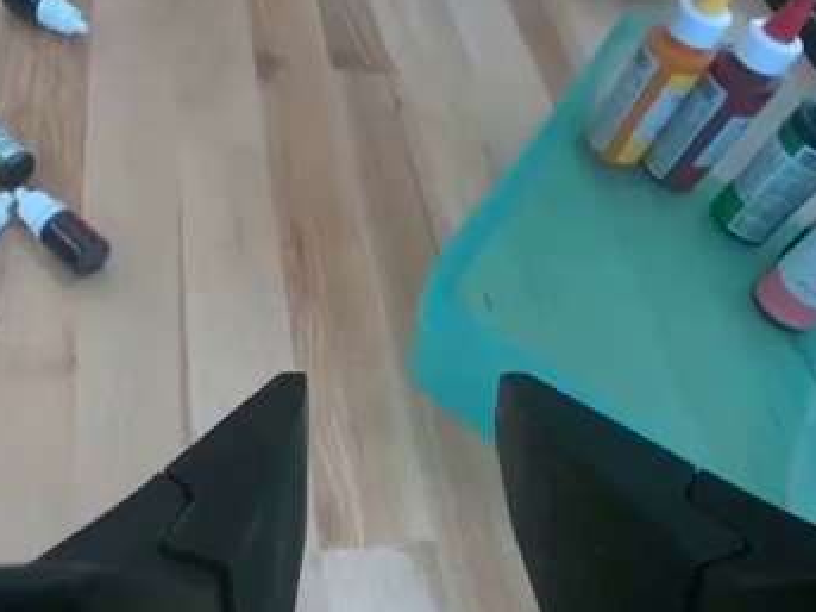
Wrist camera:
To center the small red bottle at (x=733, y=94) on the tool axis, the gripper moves 19 cm right and 0 cm up.
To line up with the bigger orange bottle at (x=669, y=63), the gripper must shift right.
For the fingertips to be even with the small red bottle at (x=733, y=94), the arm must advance 29 cm.
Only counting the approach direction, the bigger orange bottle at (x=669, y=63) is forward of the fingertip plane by 29 cm.
